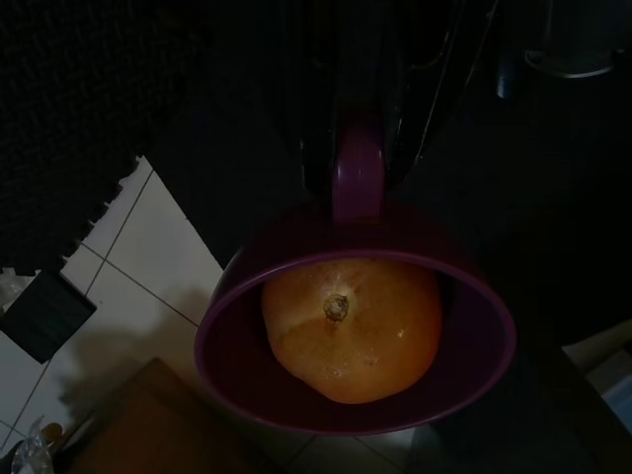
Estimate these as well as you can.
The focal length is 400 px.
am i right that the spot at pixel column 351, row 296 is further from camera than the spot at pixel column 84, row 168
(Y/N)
N
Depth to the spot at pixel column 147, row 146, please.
64.3 centimeters
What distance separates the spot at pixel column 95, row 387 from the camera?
80.4 centimeters
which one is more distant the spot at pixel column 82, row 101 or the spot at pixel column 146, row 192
The spot at pixel column 146, row 192
